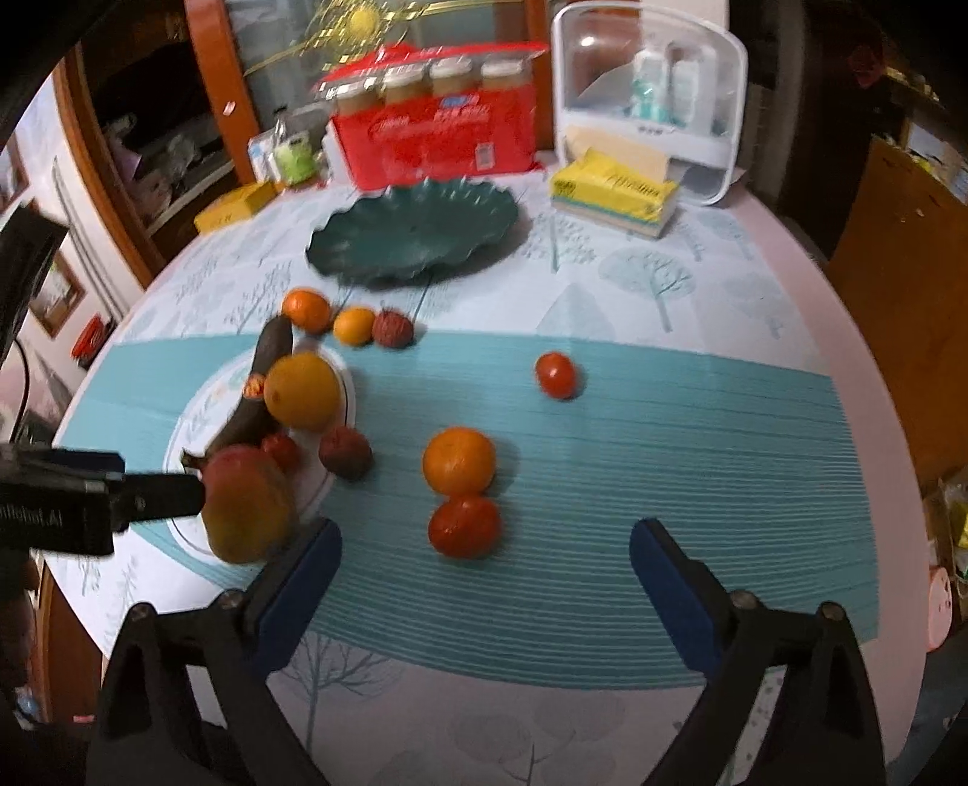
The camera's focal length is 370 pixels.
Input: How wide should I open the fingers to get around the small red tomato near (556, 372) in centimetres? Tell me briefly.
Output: Approximately 2.6 cm.
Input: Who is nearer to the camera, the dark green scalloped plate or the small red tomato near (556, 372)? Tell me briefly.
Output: Closer: the small red tomato
